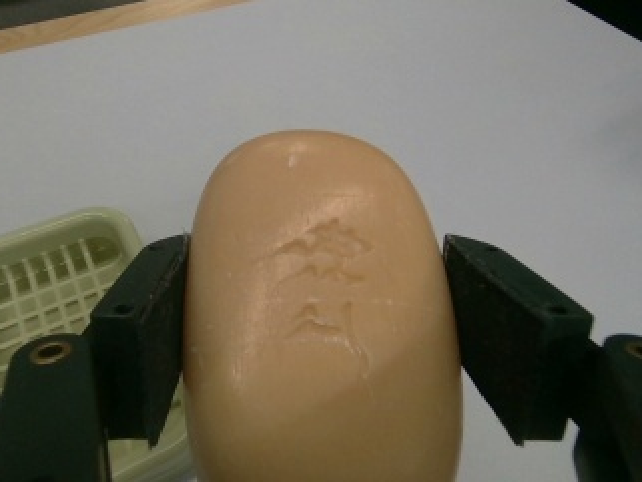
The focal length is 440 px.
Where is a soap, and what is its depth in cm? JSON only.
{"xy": [322, 396], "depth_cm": 7.2}
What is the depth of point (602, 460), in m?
0.062
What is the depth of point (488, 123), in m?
0.319
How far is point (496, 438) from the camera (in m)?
0.190
